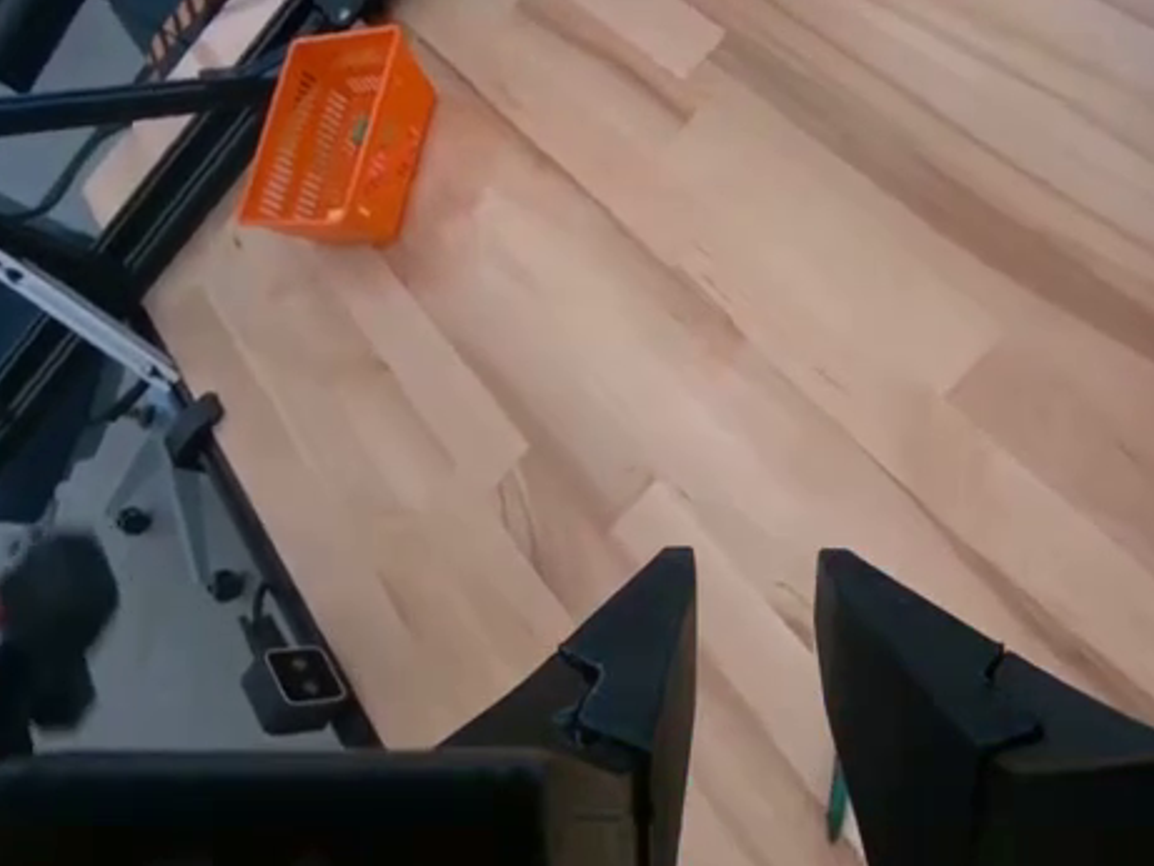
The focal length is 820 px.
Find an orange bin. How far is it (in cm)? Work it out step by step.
Position in the image: (329, 156)
Endpoints: (271, 110), (418, 153)
Apparent size = sqrt((418 - 271)**2 + (153 - 110)**2) = 153 px
True size ~ 11.8 cm
Distance from the camera = focal length * true size / apparent size = 820 * 11.8 / 153 = 63.2 cm
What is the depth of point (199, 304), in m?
0.676
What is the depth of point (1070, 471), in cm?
37.9
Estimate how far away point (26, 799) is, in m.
0.035
